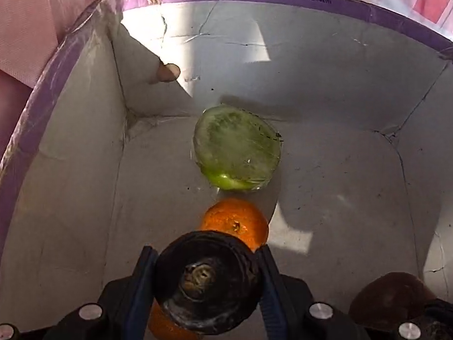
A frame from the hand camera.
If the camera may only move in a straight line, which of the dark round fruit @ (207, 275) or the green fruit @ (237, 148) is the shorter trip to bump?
The dark round fruit.
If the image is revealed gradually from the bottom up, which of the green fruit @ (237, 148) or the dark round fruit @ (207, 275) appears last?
The green fruit.
